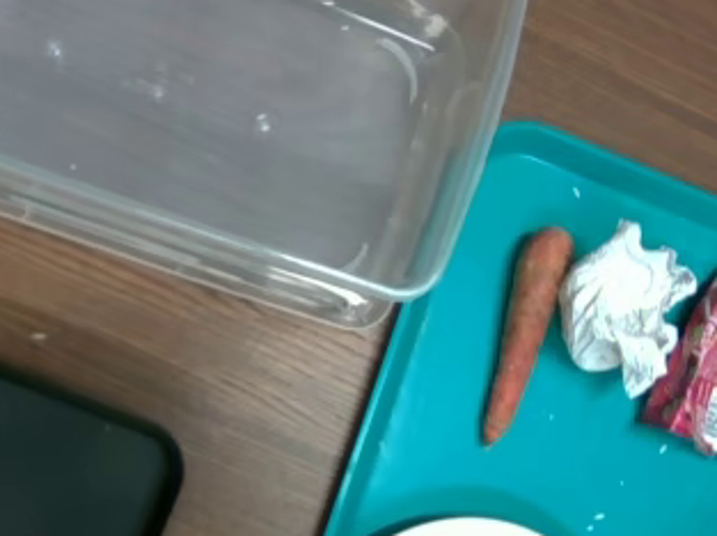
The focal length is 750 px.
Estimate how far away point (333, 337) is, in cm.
41.8
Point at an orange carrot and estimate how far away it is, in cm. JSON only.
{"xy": [550, 246], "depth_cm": 41.0}
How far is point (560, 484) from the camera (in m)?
0.43
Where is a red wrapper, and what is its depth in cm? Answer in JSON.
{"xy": [702, 397], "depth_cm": 42.4}
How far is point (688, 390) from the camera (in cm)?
42.0
